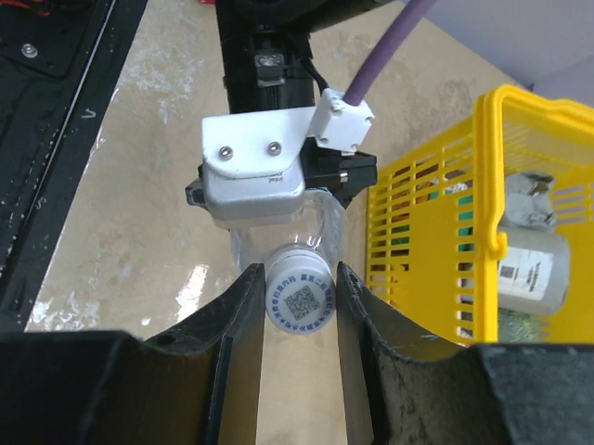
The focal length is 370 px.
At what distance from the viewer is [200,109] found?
0.451 metres

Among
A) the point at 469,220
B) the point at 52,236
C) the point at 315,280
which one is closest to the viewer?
the point at 315,280

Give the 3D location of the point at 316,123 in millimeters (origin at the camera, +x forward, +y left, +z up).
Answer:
(146, -5, 42)

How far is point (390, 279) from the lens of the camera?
0.468 meters

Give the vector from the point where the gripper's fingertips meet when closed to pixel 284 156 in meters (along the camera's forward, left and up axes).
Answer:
(0.003, 0.007, 0.048)

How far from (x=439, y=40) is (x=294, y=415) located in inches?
25.69

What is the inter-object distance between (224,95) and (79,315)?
1.003 ft

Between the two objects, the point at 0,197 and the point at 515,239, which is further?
the point at 515,239

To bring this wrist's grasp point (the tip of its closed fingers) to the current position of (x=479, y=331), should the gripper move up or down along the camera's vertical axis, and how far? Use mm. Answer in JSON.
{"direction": "down", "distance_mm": 71}

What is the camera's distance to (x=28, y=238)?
366 mm

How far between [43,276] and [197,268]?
154 mm

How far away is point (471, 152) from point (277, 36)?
23.9 centimetres

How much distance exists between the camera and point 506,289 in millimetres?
453

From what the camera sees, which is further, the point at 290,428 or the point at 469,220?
the point at 290,428

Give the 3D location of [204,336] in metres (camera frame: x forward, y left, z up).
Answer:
(0.077, 0.021, -0.023)

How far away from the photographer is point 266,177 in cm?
15.1

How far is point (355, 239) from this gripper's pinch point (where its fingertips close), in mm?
391

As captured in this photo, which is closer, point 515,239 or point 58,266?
point 58,266

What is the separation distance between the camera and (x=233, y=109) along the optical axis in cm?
22.9

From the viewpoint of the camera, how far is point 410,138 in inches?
23.35

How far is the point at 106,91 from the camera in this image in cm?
40.8

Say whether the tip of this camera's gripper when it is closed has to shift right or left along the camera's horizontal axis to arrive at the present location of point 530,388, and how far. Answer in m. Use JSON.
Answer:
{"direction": "right", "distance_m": 0.021}

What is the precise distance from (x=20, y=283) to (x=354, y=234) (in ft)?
1.306

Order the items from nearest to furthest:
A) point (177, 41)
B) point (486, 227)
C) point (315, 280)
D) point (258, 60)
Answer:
1. point (315, 280)
2. point (258, 60)
3. point (486, 227)
4. point (177, 41)

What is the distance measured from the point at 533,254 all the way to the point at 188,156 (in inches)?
17.14

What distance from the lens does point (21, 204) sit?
0.365 m

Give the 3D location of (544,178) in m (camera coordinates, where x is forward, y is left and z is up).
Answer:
(0.511, -0.340, 0.070)
